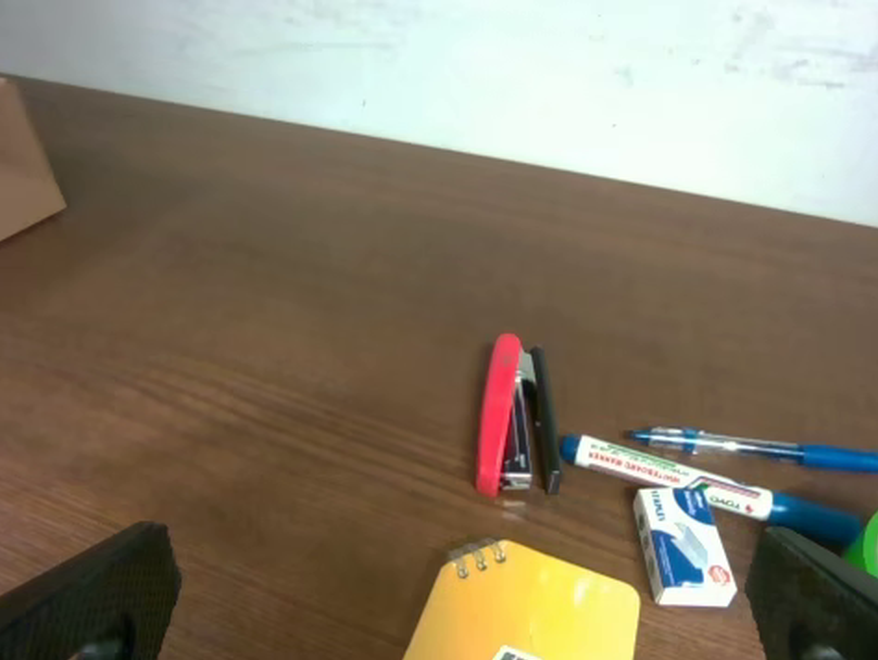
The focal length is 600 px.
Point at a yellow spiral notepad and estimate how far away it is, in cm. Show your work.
Location: (521, 610)
Edges: (426, 604), (638, 604)
Size in the image = 638 - 426 = 212 px
Physical size ~ 8.4 cm
Depth = focal length * physical size / size in the image = 600 * 8.4 / 212 = 23.8 cm
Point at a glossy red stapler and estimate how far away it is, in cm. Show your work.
Location: (517, 397)
Edges: (482, 415), (552, 415)
Size in the image = 552 - 482 = 70 px
Physical size ~ 3.7 cm
Depth = focal length * physical size / size in the image = 600 * 3.7 / 70 = 31.7 cm
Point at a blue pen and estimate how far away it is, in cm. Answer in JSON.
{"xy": [686, 438], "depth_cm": 31.9}
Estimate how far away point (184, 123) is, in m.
0.667
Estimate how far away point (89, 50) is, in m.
0.717
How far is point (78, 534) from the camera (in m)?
0.266
